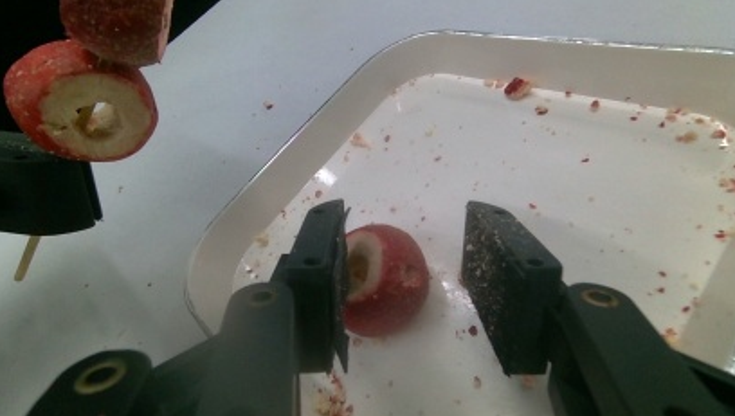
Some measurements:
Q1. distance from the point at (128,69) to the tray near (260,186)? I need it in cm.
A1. Close to 7.4 centimeters.

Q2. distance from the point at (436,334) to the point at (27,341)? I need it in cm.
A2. Close to 20.9 centimeters.

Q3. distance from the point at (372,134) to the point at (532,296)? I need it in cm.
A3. Close to 12.0 centimeters.

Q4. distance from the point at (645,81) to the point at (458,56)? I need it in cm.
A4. Close to 7.2 centimeters.

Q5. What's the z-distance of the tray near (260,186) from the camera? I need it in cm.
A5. Roughly 16.2 centimeters.

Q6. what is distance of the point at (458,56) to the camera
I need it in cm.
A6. It's about 16.7 centimeters away.

